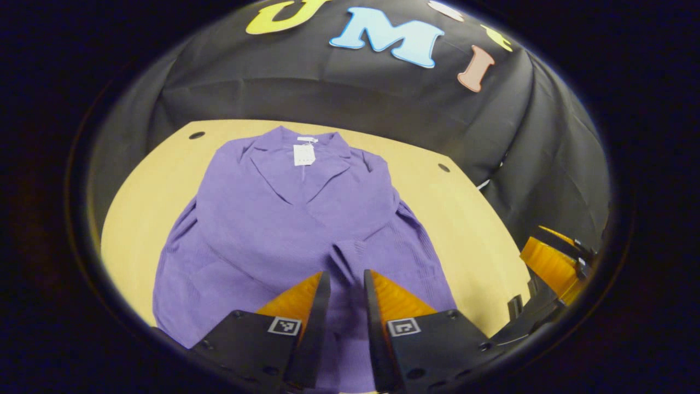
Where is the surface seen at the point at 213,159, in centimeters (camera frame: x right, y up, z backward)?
(-29.7, 10.2, -28.6)

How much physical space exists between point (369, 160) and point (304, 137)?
20.5cm

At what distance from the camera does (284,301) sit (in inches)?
3.47

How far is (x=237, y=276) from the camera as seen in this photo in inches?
6.19

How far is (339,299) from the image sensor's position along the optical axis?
6.77 inches

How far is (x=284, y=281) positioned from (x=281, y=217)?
10.6 cm

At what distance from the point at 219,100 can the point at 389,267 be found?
0.887m

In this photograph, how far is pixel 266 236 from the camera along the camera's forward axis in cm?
20.0

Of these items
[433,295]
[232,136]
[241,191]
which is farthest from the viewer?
[232,136]

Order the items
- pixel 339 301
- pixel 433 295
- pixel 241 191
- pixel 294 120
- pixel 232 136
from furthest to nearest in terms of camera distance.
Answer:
pixel 294 120 > pixel 232 136 > pixel 241 191 > pixel 433 295 > pixel 339 301

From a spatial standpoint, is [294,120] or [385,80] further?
[294,120]

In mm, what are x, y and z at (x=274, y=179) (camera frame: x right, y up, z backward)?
(-143, 46, -313)

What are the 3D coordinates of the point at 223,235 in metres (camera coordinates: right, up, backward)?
(-0.158, -0.049, -0.176)

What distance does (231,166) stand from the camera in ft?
0.932

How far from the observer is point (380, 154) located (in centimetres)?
52.7

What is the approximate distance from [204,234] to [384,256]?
0.857 feet

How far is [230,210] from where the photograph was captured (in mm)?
209

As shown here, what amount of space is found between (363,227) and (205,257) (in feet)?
0.765

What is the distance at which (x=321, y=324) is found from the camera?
0.067 meters

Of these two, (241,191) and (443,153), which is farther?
(443,153)

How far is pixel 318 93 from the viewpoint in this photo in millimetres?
521

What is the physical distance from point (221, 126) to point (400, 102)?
2.155 ft

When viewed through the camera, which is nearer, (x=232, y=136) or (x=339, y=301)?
(x=339, y=301)
